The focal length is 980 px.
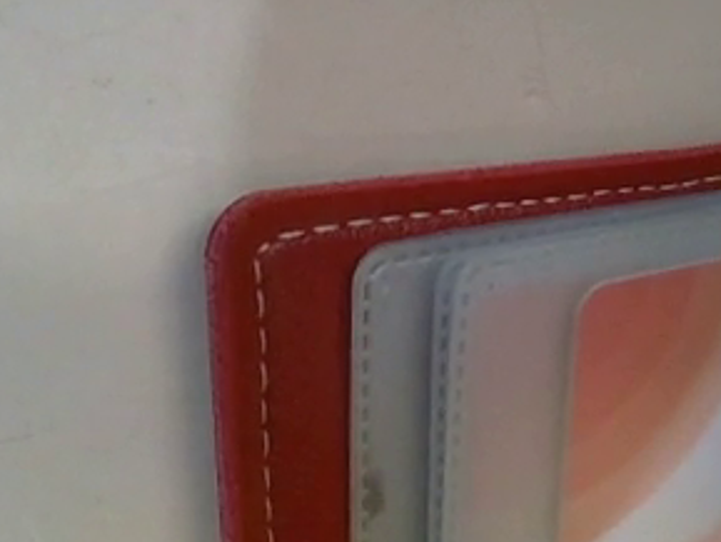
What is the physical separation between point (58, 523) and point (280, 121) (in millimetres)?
36

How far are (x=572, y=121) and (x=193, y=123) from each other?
1.45 inches

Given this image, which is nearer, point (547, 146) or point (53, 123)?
point (53, 123)

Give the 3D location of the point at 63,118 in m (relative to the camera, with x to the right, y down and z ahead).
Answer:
(-0.021, -0.011, 0.070)

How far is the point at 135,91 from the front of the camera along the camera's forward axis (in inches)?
2.85

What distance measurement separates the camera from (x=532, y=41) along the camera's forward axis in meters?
0.088

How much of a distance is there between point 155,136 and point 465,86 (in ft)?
0.091

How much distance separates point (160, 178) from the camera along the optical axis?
0.075m

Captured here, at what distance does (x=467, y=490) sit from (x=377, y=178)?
0.094 ft

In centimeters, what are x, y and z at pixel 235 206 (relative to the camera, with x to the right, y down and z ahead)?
(-1.0, -0.5, 7.7)

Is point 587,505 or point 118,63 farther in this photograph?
point 587,505

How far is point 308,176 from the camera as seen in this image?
81 millimetres

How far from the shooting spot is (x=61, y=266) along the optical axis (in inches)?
2.86

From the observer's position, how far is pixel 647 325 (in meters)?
0.093

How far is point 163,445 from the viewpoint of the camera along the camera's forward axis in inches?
3.16

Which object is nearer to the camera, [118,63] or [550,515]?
[118,63]

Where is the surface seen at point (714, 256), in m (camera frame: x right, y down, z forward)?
(0.035, -0.001, 0.096)

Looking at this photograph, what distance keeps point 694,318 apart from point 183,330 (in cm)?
5.0

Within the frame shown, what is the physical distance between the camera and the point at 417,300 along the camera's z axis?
0.267 feet

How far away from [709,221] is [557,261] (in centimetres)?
2.0

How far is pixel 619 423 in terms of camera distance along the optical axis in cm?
9.4
